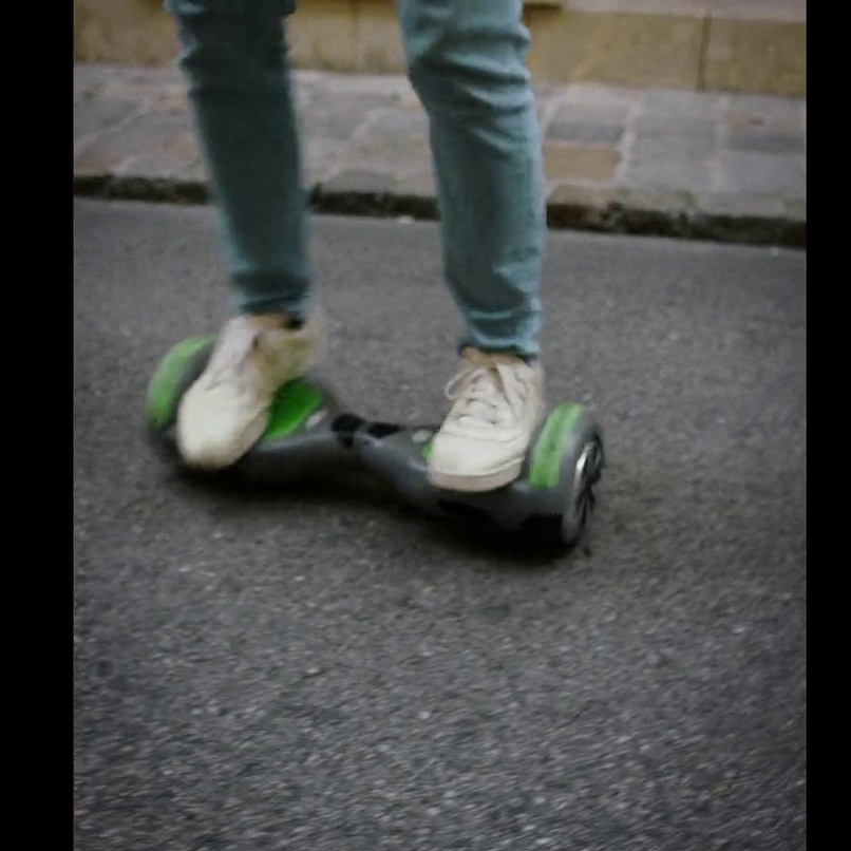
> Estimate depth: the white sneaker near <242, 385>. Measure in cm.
Roughly 235.7 cm.
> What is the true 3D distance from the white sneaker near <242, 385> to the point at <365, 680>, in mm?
Looks like 467 mm.
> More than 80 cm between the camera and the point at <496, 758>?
yes
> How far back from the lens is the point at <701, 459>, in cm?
Its depth is about 247.9 cm.
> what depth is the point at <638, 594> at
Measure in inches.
Approximately 86.5 in.
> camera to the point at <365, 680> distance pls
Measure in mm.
I'd say 2073 mm.
